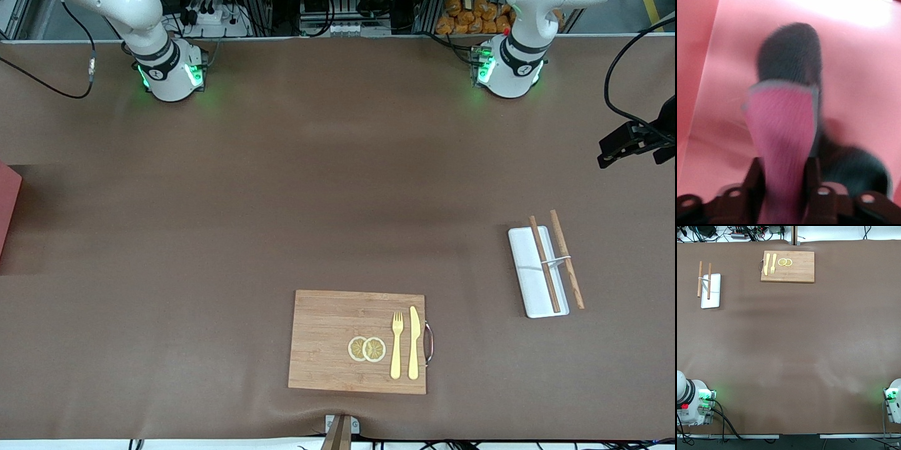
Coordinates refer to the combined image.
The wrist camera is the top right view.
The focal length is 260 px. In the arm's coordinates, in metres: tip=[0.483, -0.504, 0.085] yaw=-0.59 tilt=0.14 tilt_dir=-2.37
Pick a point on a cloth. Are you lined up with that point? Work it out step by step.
Cloth: pixel (783, 139)
Spot straight below the gripper: (786, 170)
Gap right in the image ~ 0.000 m
Gap up in the image ~ 0.032 m
Image right, in the arm's axes = (cos(yaw), sin(yaw)) = (cos(-0.59), sin(-0.59)) = (0.831, -0.556)
Image up, in the arm's axes = (-sin(yaw), cos(yaw)) = (0.556, 0.831)
Move = gap right * image right + gap up * image up = 0.000 * (0.831, -0.556) + 0.032 * (0.556, 0.831) = (0.018, 0.027) m
New position = tip + move = (0.483, -0.504) + (0.018, 0.027) = (0.501, -0.477) m
Distance to move = sqrt(0.018**2 + 0.027**2) = 0.032 m
Lined up (within 0.02 m)? 0.032 >= 0.02, so no
